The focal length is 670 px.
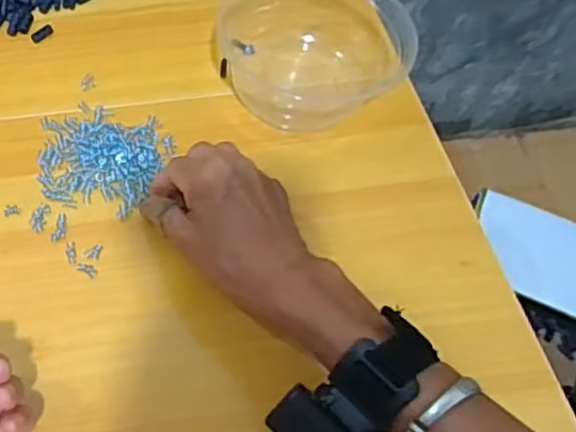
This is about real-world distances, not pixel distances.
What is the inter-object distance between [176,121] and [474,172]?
30.63 inches

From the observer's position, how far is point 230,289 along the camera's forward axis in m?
0.39

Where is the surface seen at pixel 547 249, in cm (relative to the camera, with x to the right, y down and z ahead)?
(29.6, 4.3, 94.7)

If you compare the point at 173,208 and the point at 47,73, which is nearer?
the point at 173,208

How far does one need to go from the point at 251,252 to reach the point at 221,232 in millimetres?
21

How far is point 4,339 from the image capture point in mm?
387

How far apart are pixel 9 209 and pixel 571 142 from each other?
1107 mm

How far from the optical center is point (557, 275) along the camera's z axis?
0.94 meters

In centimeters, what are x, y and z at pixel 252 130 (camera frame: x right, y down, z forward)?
(-3.2, -6.4, 52.4)

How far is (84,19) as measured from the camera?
53.8cm

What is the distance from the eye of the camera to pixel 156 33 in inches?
21.50

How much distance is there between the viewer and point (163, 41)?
1.784 ft

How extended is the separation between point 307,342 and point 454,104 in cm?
88.9

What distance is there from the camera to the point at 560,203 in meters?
1.24

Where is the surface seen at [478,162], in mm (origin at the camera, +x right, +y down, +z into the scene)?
(280, -83, 1212)

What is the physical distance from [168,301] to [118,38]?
235 millimetres

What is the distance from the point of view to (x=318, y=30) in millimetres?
557

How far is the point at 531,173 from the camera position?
49.41 inches

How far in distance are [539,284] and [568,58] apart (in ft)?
1.36
